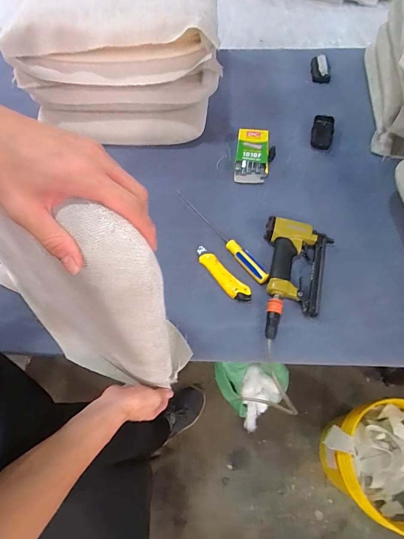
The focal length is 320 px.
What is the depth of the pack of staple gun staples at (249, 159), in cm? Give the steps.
Edges: (254, 129), (250, 184)
Physical span across the line of sight ≈ 13.7 cm
Span in the image = √((254 - 250)² + (184 - 129)²) = 55 px
Distance from the camera = focal length · physical span / span in the image = 320 · 13.7 / 55 = 79.7 cm
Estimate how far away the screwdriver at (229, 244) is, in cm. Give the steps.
Edges: (177, 192), (266, 281)
Physical span across the line of sight ≈ 27.0 cm
Span in the image = √((266 - 177)² + (281 - 192)²) = 126 px
Distance from the camera = focal length · physical span / span in the image = 320 · 27.0 / 126 = 68.6 cm
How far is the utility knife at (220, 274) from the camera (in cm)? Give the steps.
Edges: (196, 250), (250, 301)
Physical span across the line of sight ≈ 14.9 cm
Span in the image = √((250 - 196)² + (301 - 250)²) = 74 px
Distance from the camera = focal length · physical span / span in the image = 320 · 14.9 / 74 = 64.4 cm
